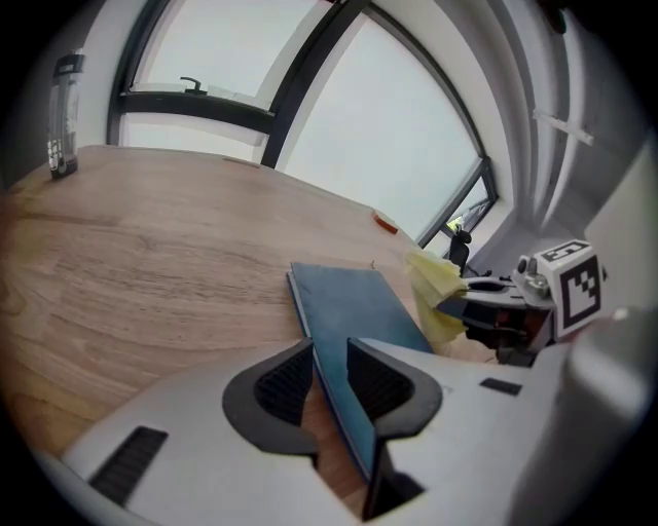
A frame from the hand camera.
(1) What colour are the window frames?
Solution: The window frames are black.
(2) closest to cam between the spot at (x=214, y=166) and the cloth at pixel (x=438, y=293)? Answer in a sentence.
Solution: Between the spot at (x=214, y=166) and the cloth at pixel (x=438, y=293), the one that comes first in depth is the cloth at pixel (x=438, y=293).
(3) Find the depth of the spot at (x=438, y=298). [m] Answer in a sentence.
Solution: The spot at (x=438, y=298) sits 0.140 metres from the camera.
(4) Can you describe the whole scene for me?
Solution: A gripper with black fingers reaches over a light wooden table, with a flat blue item like a book or folder between its jaws. On the right, another gripper-like device with a black-and-white patterned marker cube is by a crumpled yellow cloth or paper. A clear cylindrical container stands at the far left, and large windows rise behind the table.
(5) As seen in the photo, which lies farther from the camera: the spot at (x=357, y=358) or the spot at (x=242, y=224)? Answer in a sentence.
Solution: Checking the spot at (x=357, y=358) against the spot at (x=242, y=224), the farther from the camera turns out to be the spot at (x=242, y=224).
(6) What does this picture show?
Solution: It shows a gripper's view of a wooden table by large windows, with a flat blue book-like item, something soft and yellow, and a second gripper-like device on the right.
